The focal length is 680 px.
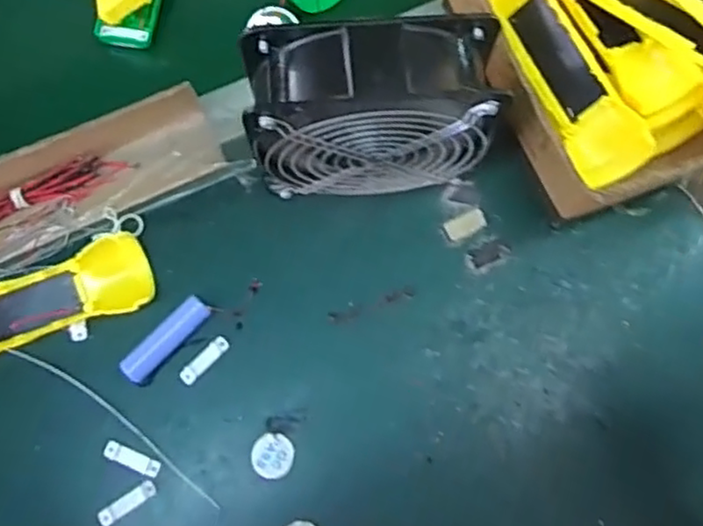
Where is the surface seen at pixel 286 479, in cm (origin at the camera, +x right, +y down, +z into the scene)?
(-4.2, 14.2, 46.5)

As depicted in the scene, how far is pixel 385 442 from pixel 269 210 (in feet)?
0.592

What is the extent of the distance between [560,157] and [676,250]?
144 millimetres

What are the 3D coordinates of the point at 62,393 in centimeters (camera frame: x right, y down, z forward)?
(-19.5, 8.7, 47.5)

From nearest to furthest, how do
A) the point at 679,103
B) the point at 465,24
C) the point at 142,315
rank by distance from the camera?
the point at 465,24, the point at 679,103, the point at 142,315

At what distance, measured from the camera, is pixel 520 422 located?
0.470 m

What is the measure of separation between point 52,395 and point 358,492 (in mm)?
217

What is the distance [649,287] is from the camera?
491 millimetres

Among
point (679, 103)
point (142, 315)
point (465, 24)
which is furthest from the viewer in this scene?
point (142, 315)

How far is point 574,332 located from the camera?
0.481 metres

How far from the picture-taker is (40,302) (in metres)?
0.531

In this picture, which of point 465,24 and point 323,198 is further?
point 323,198

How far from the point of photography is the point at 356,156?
41.7cm

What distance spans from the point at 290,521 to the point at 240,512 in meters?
0.034

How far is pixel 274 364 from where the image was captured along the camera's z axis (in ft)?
1.576

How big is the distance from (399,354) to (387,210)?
10.4cm

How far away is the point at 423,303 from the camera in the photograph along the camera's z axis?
487 mm

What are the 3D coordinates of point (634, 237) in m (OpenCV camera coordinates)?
(0.214, -0.020, 0.503)

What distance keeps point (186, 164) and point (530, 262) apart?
0.862 ft

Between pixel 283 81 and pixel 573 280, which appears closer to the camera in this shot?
pixel 283 81

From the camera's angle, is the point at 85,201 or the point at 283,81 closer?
the point at 283,81

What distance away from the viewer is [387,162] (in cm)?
43.1

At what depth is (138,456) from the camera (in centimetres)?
46.4
